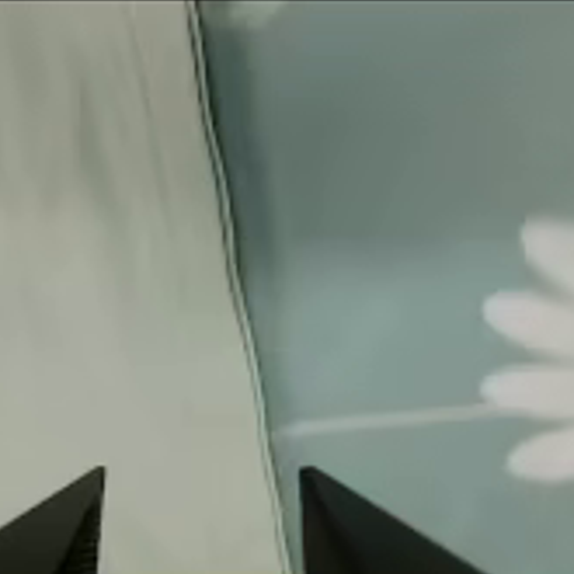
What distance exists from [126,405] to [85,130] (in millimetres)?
91

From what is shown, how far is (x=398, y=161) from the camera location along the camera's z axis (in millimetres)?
205

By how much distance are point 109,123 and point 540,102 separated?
0.115 m

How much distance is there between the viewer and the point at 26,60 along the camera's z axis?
0.767 feet

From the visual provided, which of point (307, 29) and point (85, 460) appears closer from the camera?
point (307, 29)

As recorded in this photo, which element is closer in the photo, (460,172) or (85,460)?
(460,172)

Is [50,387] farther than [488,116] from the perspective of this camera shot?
Yes

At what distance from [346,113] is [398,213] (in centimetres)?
2.9

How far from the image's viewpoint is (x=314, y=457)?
244 millimetres

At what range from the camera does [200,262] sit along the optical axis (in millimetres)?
235

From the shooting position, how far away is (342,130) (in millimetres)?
208

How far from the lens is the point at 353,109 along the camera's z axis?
205 mm

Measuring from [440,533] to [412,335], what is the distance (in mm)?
63

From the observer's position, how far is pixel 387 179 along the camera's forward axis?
20.7 cm

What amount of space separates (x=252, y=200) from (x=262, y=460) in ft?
0.276

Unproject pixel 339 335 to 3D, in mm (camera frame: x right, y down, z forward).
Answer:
(15, 14, 227)

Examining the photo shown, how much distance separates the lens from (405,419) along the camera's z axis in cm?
22.8

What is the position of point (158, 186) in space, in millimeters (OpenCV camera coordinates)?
(-37, -29, 231)

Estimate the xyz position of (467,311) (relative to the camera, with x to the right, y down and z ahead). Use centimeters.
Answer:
(4.6, 0.6, 21.1)

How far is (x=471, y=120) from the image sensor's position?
19.6 centimetres

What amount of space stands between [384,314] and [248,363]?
4.6cm
